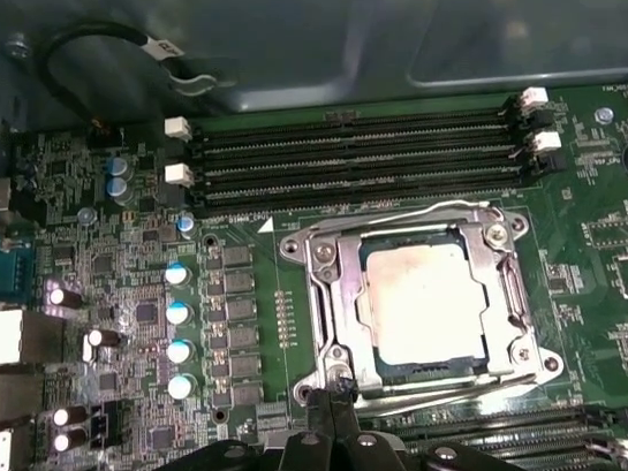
* **the green motherboard at column 591, row 237 distance to camera:** 193 millimeters
* **distance camera to the cpu at column 429, row 304:** 174 millimeters
* **depth to the spot at pixel column 270, row 316:** 178 millimeters
